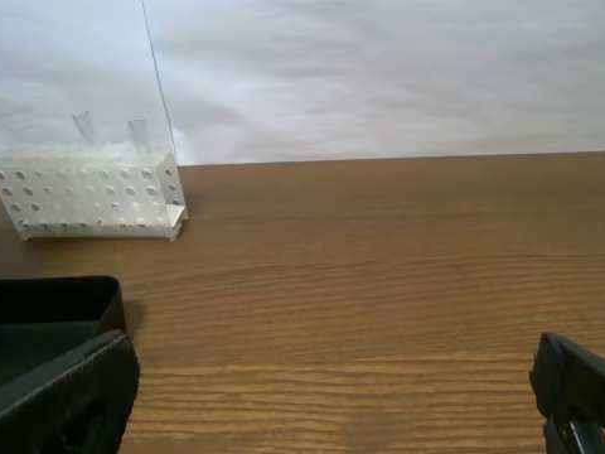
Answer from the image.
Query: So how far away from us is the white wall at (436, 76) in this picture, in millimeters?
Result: Somewhere near 560 millimeters.
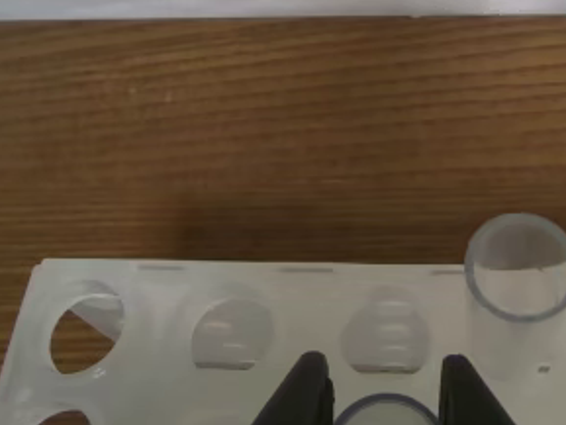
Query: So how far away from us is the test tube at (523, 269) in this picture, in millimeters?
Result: Somewhere near 131 millimeters.
